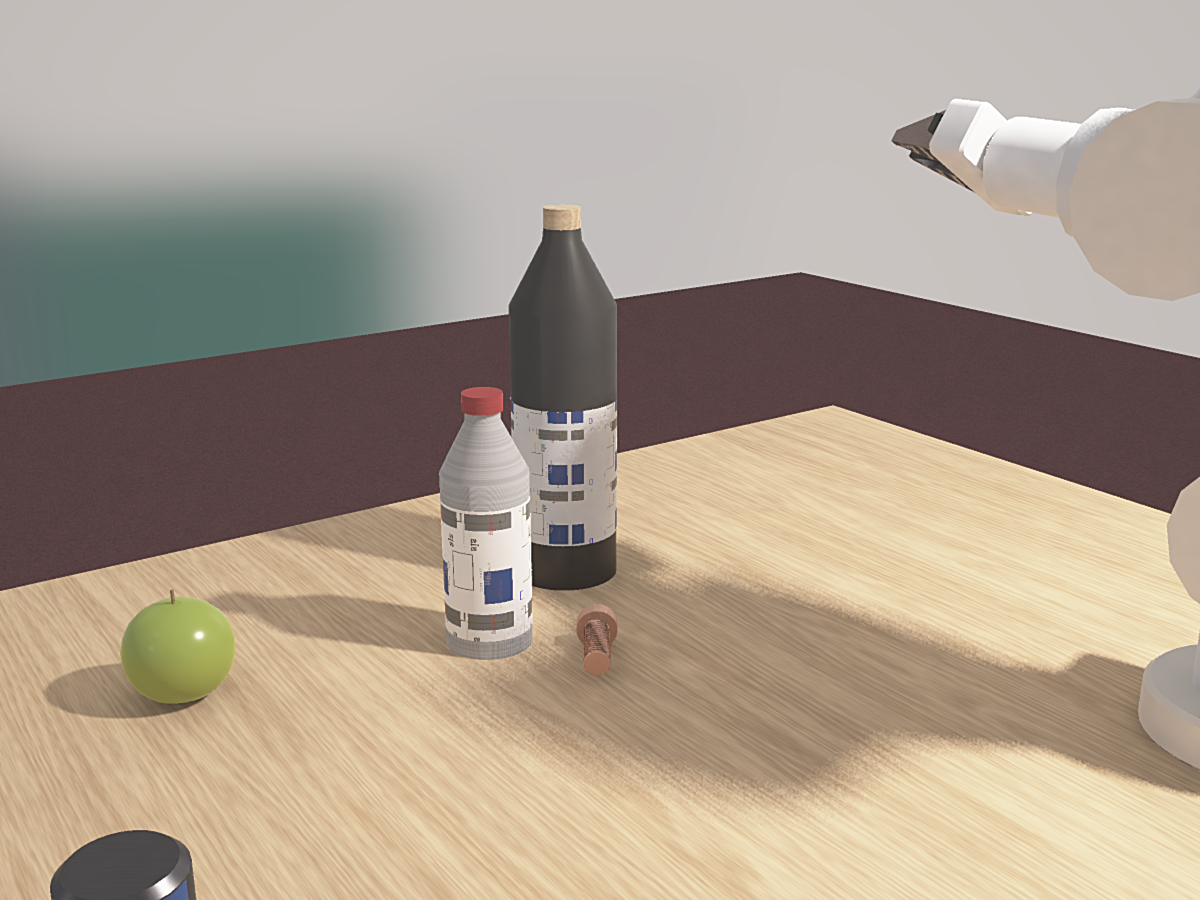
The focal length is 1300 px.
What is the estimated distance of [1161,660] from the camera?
2.907 ft

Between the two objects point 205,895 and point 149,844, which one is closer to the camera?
point 149,844

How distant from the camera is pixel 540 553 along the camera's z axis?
107.6 centimetres

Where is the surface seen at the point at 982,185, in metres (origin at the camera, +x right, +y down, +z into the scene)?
(0.256, -0.177, 0.867)

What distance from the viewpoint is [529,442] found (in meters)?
1.051

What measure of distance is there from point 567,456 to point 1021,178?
409mm

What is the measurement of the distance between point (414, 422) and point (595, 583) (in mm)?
3363

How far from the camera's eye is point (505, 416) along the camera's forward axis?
4452mm

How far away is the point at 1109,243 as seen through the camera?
0.736m

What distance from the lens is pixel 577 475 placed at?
1.051 meters

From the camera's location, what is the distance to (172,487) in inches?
148.71

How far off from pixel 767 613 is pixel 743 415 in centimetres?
344.5

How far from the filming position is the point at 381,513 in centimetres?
125.3

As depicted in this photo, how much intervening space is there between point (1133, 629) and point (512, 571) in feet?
1.594

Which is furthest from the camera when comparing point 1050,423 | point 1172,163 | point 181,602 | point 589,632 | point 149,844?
point 1050,423

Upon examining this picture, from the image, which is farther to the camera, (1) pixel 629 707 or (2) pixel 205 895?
(1) pixel 629 707

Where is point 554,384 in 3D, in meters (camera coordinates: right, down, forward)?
(-0.036, -0.052, 1.026)
